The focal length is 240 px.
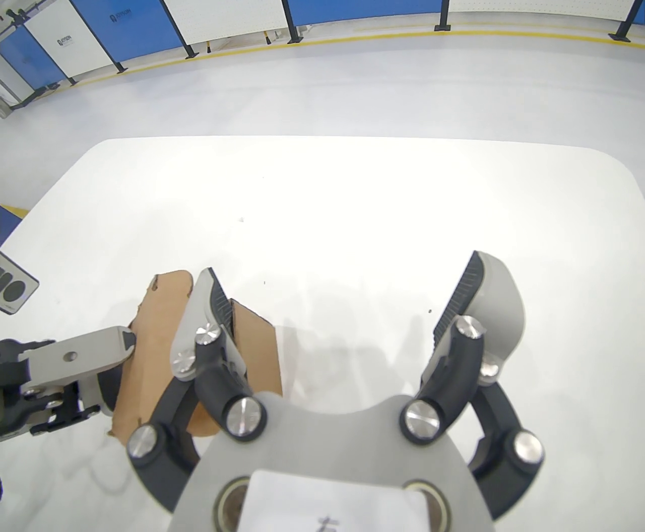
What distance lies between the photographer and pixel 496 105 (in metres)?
1.48

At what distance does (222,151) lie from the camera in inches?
16.42

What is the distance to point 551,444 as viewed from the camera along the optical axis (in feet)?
0.54

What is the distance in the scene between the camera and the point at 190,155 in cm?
42.7

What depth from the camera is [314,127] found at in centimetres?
165.0

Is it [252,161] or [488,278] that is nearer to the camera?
[488,278]

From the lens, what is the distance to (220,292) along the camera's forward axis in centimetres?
10.4

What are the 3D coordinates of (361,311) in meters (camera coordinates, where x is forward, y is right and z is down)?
(0.237, 0.028, 0.054)

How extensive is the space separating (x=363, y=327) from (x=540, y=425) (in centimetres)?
15.0

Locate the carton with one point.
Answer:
(257, 348)

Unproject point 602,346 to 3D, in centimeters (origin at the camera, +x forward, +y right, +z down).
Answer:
(19.1, 22.5, 7.6)

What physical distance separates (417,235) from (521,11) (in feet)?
9.70

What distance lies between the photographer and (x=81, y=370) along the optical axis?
0.356 ft

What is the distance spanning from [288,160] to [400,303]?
276 mm

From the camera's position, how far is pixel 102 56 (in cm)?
316.7

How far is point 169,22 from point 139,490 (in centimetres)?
451.5

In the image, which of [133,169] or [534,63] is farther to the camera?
[534,63]

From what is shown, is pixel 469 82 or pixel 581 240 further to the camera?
pixel 469 82
